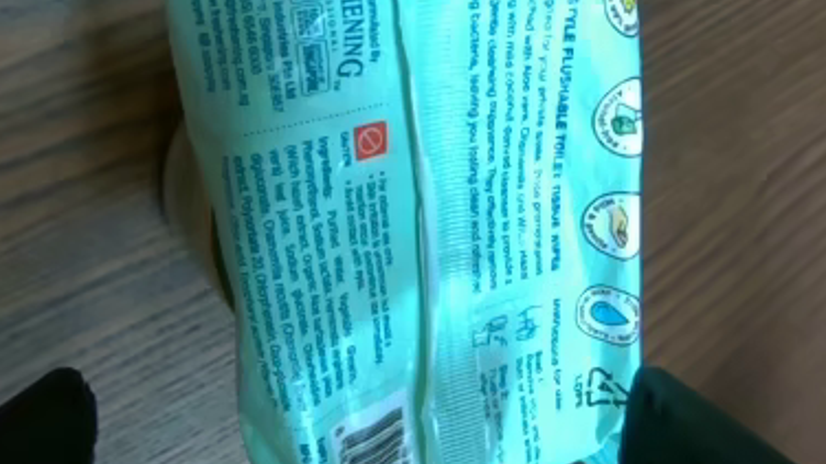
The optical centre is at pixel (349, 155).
**I'm trying to figure out where the barcode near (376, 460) is compared to the tips of the gripper fingers. Can you give me x, y, z in mm? The axes follow the camera: x right, y down, z forward.**
[6, 16, 22]

